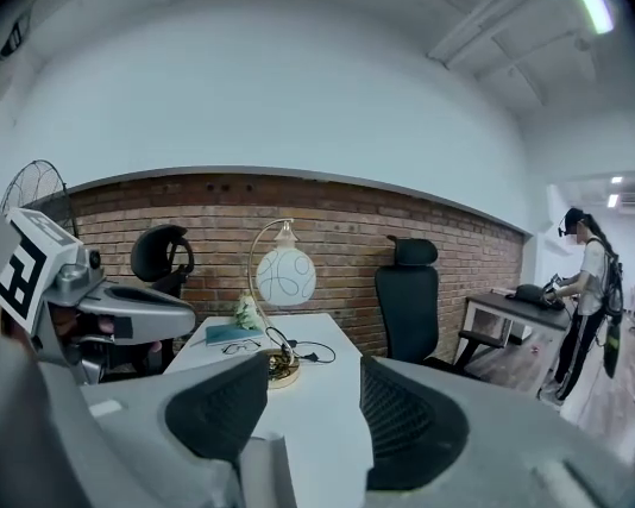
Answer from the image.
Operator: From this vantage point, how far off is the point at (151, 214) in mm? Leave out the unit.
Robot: 716
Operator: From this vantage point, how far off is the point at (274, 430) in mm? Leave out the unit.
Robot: 247
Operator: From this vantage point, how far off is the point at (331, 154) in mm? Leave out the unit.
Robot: 778
